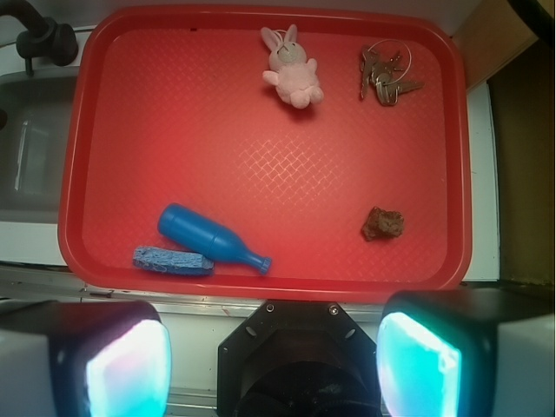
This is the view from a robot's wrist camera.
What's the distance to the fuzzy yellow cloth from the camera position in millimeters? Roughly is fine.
Not visible.

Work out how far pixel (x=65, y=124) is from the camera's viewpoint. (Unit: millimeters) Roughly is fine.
305

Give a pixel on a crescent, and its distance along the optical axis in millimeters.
No crescent visible.

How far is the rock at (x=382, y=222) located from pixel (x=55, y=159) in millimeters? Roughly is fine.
347

